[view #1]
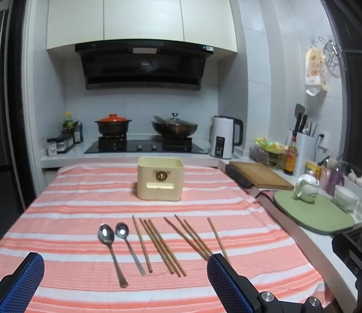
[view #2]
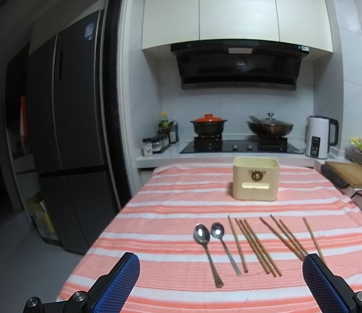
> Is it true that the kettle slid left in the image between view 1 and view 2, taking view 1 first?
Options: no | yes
no
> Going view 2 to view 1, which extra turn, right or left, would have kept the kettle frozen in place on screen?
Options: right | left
left
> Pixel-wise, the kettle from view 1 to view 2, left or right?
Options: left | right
right
